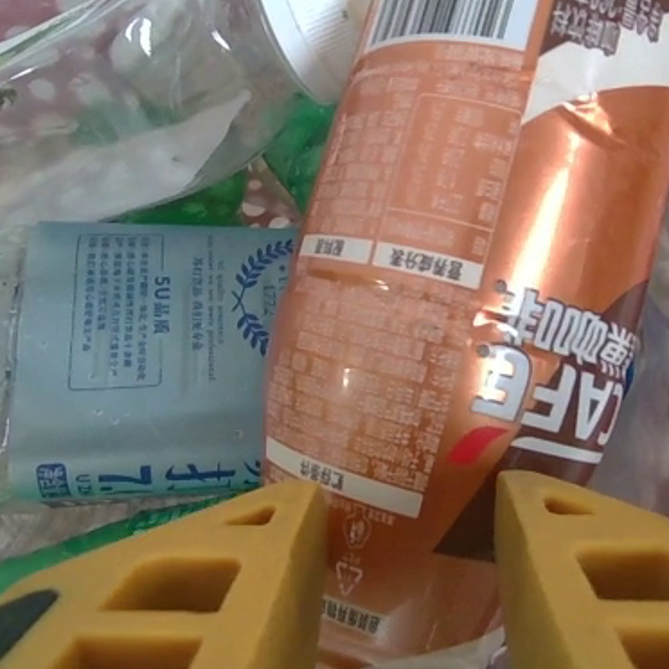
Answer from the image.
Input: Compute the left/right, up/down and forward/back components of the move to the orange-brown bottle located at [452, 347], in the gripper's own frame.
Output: 0.006 meters to the right / 0.021 meters up / 0.006 meters forward
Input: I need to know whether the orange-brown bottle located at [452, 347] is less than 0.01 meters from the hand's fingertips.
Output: no
